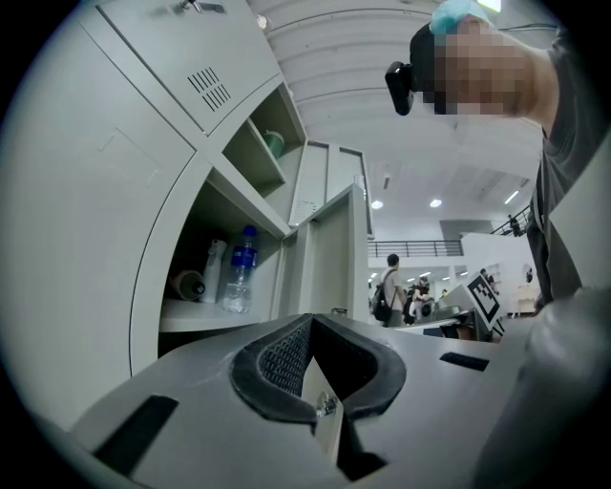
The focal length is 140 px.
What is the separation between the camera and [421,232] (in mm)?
5283

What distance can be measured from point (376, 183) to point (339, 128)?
3473 millimetres

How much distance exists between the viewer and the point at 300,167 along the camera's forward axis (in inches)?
18.35

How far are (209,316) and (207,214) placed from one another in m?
0.245

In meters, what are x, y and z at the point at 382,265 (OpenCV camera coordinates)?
(3.038, 0.886, 5.661)

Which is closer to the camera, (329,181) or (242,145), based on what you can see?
(242,145)

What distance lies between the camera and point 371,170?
3.744 meters

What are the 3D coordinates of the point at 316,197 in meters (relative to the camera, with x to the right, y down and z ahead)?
(0.021, -0.149, 0.448)

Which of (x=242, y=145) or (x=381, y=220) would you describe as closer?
(x=242, y=145)

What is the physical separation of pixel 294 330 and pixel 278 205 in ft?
1.381

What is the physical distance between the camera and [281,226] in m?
0.347

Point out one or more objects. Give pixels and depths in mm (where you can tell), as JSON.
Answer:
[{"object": "railed gallery", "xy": [410, 249], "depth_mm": 5441}, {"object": "high ribbed ceiling", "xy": [382, 106]}]

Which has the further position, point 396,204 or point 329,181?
point 396,204

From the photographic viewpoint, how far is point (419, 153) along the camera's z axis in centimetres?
132.7

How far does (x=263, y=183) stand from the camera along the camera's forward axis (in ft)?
1.626

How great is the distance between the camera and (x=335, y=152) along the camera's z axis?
1.720 feet

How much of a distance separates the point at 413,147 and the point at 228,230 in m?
2.032

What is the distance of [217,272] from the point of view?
1.293 ft
